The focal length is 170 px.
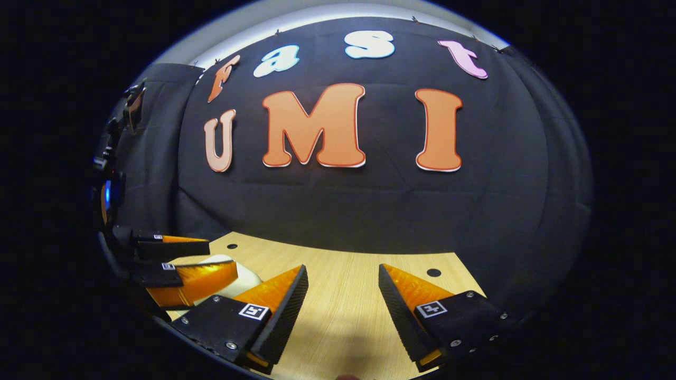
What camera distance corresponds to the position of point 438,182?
464 mm

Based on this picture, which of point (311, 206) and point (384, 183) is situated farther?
point (311, 206)

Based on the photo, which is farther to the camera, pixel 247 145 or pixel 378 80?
pixel 247 145

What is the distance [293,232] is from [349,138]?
0.445 metres

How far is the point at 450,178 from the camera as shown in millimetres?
451

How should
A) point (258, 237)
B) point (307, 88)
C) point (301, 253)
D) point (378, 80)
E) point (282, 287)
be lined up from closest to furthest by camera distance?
point (282, 287), point (378, 80), point (307, 88), point (301, 253), point (258, 237)

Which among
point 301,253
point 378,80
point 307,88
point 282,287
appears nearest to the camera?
point 282,287

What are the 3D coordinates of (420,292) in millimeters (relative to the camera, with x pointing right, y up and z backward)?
(54, -76, -88)

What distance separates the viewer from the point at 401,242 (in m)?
0.568

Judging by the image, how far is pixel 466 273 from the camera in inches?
16.38

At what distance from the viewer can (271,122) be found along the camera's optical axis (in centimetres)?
51.0

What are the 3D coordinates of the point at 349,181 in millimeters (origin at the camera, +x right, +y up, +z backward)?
(26, 45, -521)

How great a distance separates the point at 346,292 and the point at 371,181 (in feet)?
1.266

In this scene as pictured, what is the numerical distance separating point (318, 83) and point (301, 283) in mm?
607

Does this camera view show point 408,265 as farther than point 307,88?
Yes

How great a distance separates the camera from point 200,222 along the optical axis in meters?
0.705

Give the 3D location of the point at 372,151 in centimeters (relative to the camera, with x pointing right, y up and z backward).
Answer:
(9.1, 14.4, -47.6)

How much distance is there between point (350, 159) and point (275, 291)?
448 millimetres

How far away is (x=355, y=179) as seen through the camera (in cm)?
51.5

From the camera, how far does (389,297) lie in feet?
0.330

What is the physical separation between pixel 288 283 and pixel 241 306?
51mm

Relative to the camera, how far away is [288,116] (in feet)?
1.617

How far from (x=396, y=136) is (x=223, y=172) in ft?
2.298
